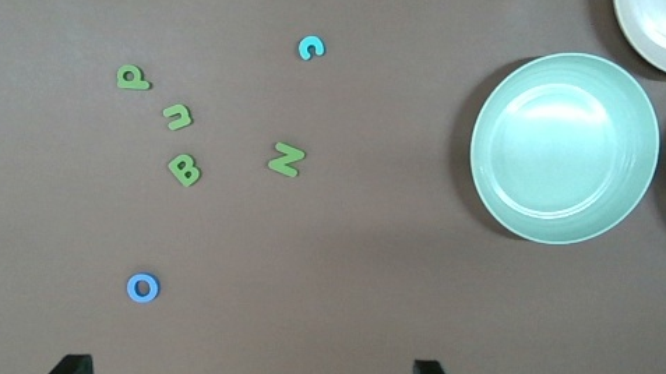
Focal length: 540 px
<question>To pick up the green plate, how wide is it across?
A) 39.4cm
B) 19.6cm</question>
<answer>B) 19.6cm</answer>
